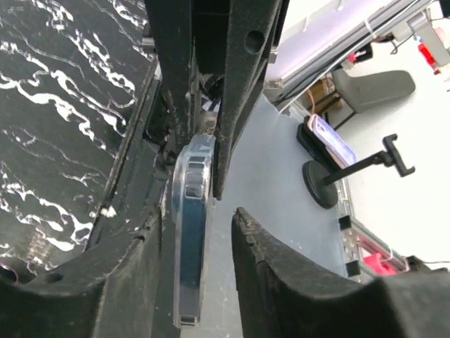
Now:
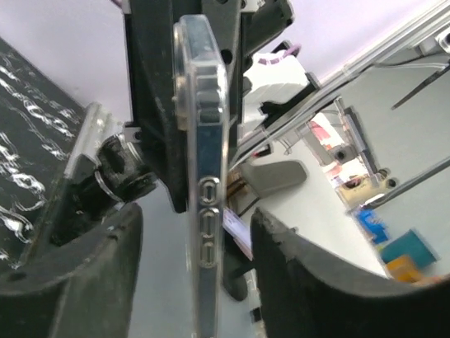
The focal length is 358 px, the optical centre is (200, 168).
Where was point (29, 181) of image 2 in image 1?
[122, 81]
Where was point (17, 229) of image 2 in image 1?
[114, 124]
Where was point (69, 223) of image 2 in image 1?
[160, 121]
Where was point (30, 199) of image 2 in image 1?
[124, 97]
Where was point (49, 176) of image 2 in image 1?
[139, 76]
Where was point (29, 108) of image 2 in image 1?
[118, 9]
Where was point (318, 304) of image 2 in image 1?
on the gripper
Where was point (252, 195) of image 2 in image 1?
[348, 110]
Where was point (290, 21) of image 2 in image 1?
out of view
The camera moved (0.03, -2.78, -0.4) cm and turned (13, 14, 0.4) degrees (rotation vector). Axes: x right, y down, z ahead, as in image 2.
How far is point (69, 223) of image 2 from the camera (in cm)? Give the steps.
In image 1: (160, 121)
Lens distortion: small
Without the rotation = (160, 121) rotated by (-13, -14, -0.4) degrees = (67, 203)
Parallax in y = 203 - 223 = -20 px
Pixels from centre = 203 - 168 = 35 px
Depth = (focal length · move down - pixels from centre · move ahead) / parallax = (358 · (-2.78) - 35 · (-0.4)) / (-20) = (-995.24 - (-14)) / (-20) = -981.24 / (-20) = 49.1 cm
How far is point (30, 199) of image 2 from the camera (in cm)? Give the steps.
In image 1: (124, 97)
Lens distortion: small
Without the rotation = (124, 97) rotated by (-13, -14, -0.4) degrees = (28, 178)
Parallax in y = 178 - 199 = -21 px
Pixels from centre = 178 - 168 = 10 px
Depth = (focal length · move down - pixels from centre · move ahead) / parallax = (358 · (-2.78) - 10 · (-0.4)) / (-21) = (-995.24 - (-4)) / (-21) = -991.24 / (-21) = 47.2 cm
